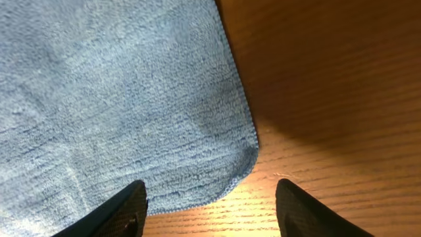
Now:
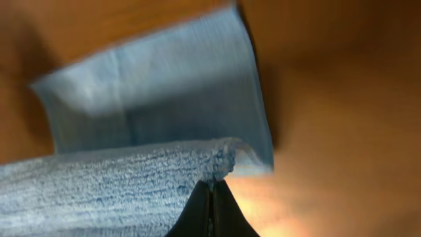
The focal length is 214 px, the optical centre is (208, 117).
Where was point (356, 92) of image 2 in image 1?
[388, 132]
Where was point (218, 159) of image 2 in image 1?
moved
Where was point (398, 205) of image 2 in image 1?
out of view
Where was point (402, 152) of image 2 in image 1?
out of view
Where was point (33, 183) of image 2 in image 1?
out of view
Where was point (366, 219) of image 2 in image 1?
out of view
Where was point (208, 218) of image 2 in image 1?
on the gripper
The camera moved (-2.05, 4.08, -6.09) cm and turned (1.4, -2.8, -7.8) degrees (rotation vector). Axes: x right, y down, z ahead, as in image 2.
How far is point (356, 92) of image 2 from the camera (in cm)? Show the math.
Match in image 1: (388, 132)
Lens distortion: small
With the camera's turn undone = (388, 132) rotated by (-1.4, 2.8, 7.8) degrees = (403, 164)
Disparity in y = 164 - 92 = 72 px
Pixels from centre = 164 - 117 = 47 px
Depth = (focal length × move down - pixels from centre × move ahead) / disparity = (214 × 4.08 - 47 × (-6.09)) / 72 = (873.12 - (-286.23)) / 72 = 1159.35 / 72 = 16.1 cm
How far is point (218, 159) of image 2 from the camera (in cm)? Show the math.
Match in image 1: it moved, so can't triangulate
Depth ≈ 9.0 cm
